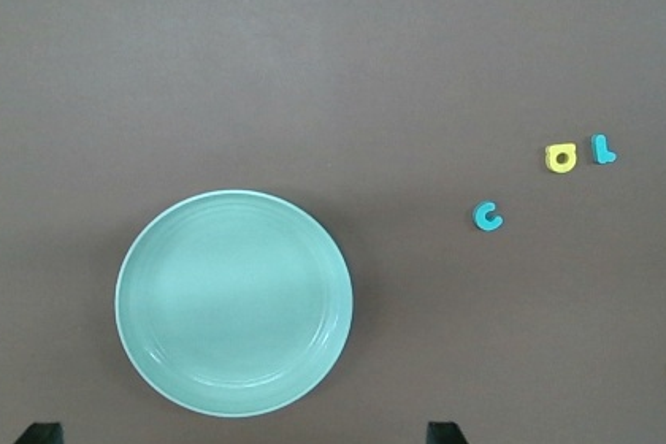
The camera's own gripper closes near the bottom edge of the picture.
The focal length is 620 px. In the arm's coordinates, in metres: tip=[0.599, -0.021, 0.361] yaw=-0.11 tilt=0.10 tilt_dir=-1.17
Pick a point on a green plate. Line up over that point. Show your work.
Green plate: pixel (233, 292)
Where the gripper would land: (252, 203)
Offset right in the picture ≈ -0.018 m
Offset up in the picture ≈ -0.079 m
Picture right, in the arm's axes = (cos(yaw), sin(yaw)) = (cos(-0.11), sin(-0.11)) = (0.994, -0.110)
Picture up, in the arm's axes = (-sin(yaw), cos(yaw)) = (0.110, 0.994)
Move = offset right · picture right + offset up · picture up = -0.018 · (0.994, -0.110) + (-0.079) · (0.110, 0.994) = (-0.027, -0.077) m
Goal = tip + move = (0.599, -0.021) + (-0.027, -0.077) = (0.572, -0.098) m
Length of the move = √((-0.027)² + (-0.077)²) = 0.082 m
Lined up before moving (within 0.02 m)? 0.082 ≥ 0.02, so no
